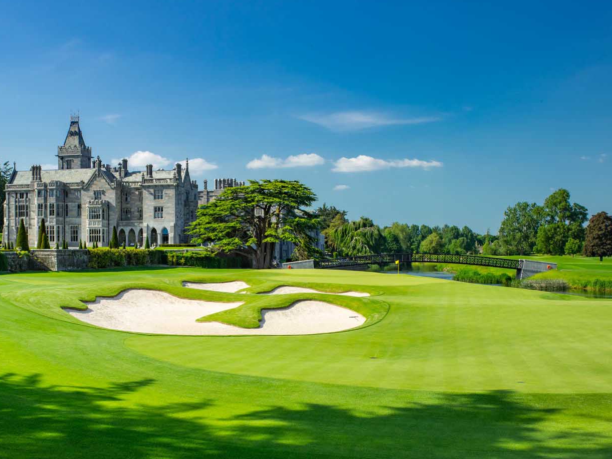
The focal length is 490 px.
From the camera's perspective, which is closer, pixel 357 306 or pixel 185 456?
pixel 185 456

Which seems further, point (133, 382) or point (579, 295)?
point (579, 295)

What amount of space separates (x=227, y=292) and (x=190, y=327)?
905 centimetres

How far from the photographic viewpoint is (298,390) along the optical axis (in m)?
10.2

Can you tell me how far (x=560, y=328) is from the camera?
17590mm

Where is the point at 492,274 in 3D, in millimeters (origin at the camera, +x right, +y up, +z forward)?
(24104, -5875, 62837)

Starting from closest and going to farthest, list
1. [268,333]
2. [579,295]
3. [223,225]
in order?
[268,333] < [579,295] < [223,225]

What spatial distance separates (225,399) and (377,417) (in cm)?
292

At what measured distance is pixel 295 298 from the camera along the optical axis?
2447 centimetres

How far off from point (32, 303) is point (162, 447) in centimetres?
1651

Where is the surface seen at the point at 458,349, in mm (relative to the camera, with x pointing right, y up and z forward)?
(4748, -3713, 15172)

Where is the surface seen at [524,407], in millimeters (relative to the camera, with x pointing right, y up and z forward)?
(4070, -3326, 9125)

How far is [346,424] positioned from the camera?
8.14m

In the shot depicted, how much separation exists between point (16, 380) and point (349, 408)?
6.83 metres

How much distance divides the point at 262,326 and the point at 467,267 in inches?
2555

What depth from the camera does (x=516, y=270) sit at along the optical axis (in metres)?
64.5

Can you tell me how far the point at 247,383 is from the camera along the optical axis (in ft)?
35.1

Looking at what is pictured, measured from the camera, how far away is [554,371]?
11836 millimetres

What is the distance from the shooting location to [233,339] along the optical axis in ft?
56.0

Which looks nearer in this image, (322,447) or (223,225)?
(322,447)

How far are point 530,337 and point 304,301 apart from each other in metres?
11.1

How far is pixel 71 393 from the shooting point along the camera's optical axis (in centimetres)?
952

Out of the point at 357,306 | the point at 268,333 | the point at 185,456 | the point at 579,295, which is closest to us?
the point at 185,456
